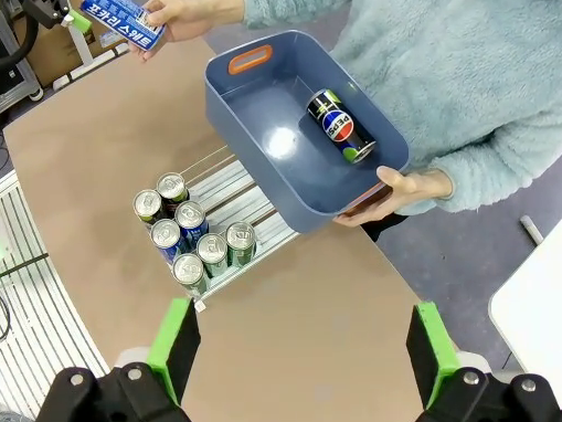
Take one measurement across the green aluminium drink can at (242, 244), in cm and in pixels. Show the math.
Real size ≈ 4.6 cm
Opposite edges: (228, 244), (255, 244)
Size in the image = 255 - 228 = 27 px
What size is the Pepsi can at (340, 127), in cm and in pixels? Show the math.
Real size ≈ 12.4 cm
Opposite edges: (313, 95), (365, 156)
Size in the image = sqrt((365 - 313)^2 + (156 - 95)^2) = 80 px
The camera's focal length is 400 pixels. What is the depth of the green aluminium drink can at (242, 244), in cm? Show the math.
Distance from the camera = focal length * real size / size in the image = 400 * 4.6 / 27 = 68.1 cm
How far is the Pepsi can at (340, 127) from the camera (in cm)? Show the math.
Distance from the camera = focal length * real size / size in the image = 400 * 12.4 / 80 = 62.0 cm
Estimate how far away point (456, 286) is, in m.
1.771
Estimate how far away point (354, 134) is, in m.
0.608
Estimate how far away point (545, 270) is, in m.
0.870
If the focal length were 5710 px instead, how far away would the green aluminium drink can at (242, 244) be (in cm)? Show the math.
Distance from the camera = focal length * real size / size in the image = 5710 * 4.6 / 27 = 972.8 cm
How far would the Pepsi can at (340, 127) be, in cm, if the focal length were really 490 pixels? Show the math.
Distance from the camera = focal length * real size / size in the image = 490 * 12.4 / 80 = 76.0 cm
